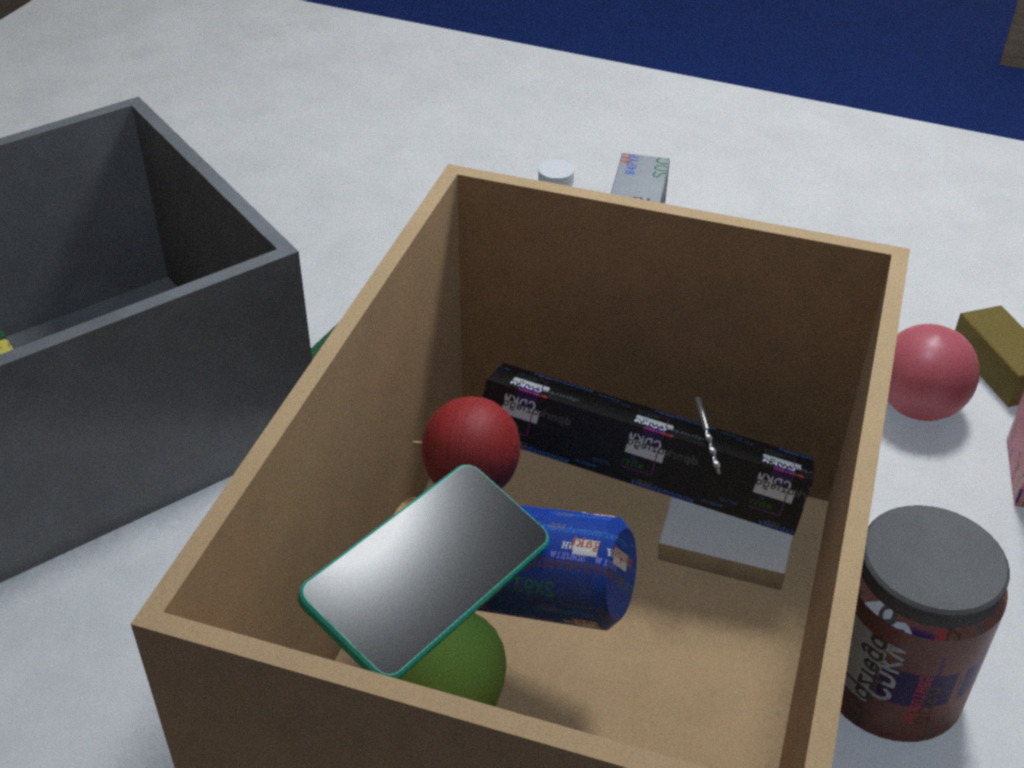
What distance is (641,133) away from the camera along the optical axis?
129.7cm

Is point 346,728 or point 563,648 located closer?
point 346,728

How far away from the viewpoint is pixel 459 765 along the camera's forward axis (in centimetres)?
53.7

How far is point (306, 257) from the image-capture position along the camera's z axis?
1.128 m

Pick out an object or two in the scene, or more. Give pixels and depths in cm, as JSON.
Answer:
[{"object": "phone", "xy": [423, 572], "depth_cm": 66.2}]

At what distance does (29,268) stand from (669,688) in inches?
23.94

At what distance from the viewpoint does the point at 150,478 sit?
2.871 feet

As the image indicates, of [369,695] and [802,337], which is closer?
[369,695]

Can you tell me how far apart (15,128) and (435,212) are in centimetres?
69.3

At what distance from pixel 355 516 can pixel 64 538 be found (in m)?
0.226

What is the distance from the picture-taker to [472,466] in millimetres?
721

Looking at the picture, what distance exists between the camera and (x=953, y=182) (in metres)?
1.232

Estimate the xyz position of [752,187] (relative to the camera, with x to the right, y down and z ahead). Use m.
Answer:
(0.234, -0.191, 1.222)

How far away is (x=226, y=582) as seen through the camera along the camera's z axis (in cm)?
61.1

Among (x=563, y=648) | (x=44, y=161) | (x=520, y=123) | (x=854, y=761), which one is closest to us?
(x=854, y=761)

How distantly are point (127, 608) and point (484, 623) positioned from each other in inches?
9.99

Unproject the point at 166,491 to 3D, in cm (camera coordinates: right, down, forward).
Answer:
(-24.5, 7.6, 89.1)

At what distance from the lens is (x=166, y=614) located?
0.552 meters
